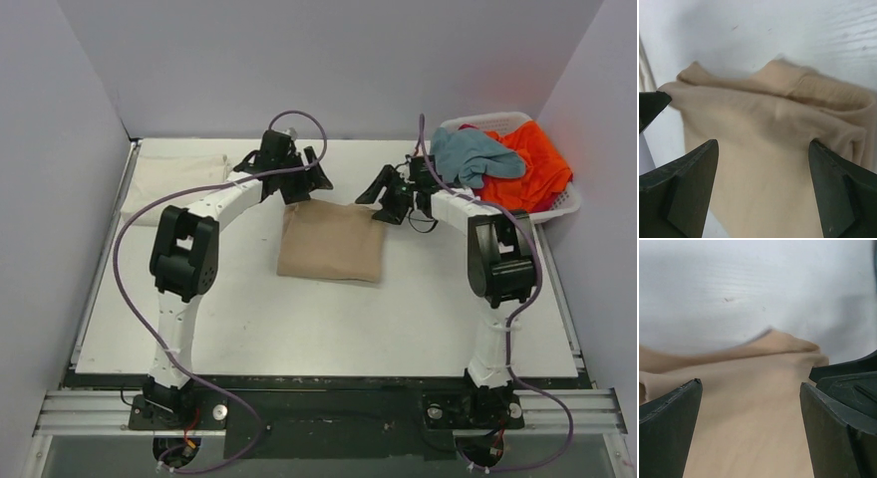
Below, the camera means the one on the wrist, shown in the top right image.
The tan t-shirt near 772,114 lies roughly 3.1 centimeters from the fingertips.
